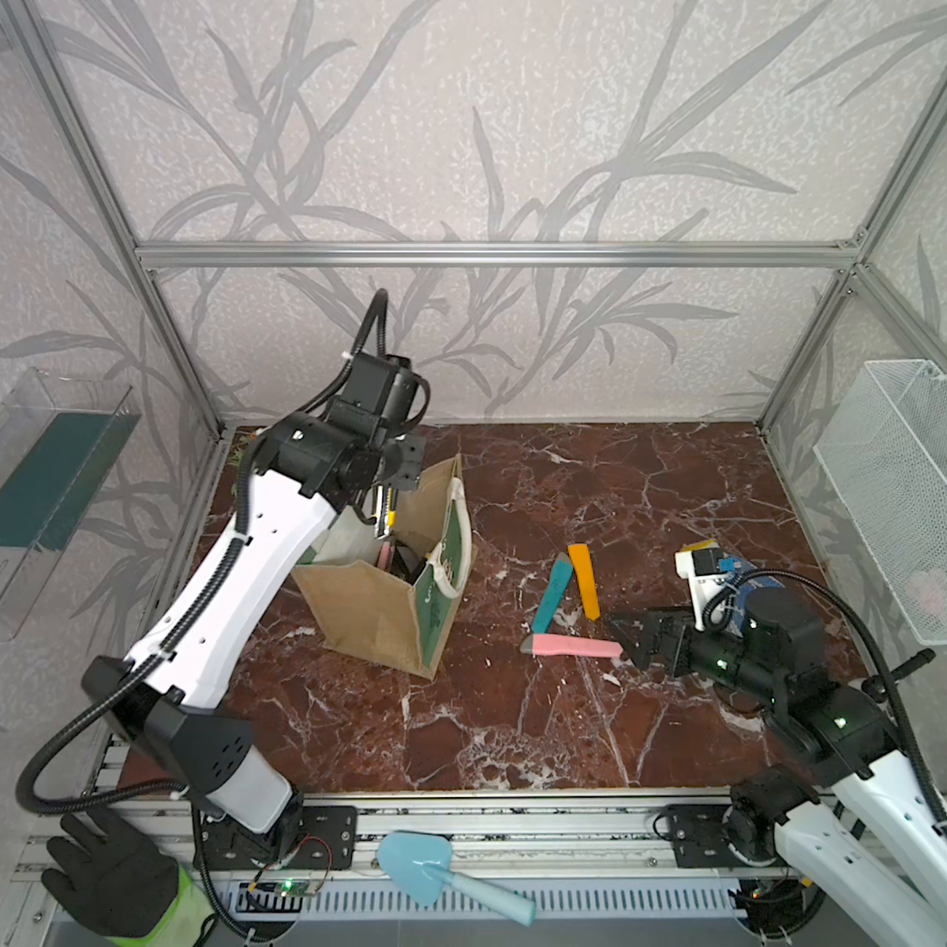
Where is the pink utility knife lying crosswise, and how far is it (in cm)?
(534, 642), 90.7 cm
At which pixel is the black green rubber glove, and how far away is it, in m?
(189, 915), 0.696 m
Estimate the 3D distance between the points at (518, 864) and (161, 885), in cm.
44.2
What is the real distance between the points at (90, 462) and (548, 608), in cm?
68.2
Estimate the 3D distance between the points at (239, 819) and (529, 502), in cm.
68.9
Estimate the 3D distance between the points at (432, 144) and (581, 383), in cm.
54.8
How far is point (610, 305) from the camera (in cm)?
106.9
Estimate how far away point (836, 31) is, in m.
0.75
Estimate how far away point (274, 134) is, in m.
0.84
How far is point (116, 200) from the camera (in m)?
0.89
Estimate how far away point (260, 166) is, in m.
0.88
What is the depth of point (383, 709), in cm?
86.3
